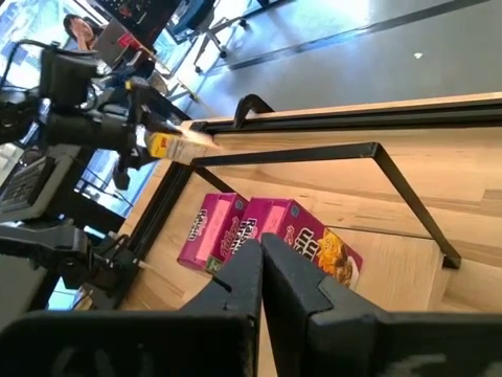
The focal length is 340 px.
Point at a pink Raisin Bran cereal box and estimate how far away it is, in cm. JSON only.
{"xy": [214, 228], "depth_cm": 28.9}
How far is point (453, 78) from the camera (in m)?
1.467
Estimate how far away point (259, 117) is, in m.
0.627
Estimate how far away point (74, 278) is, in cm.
60.8
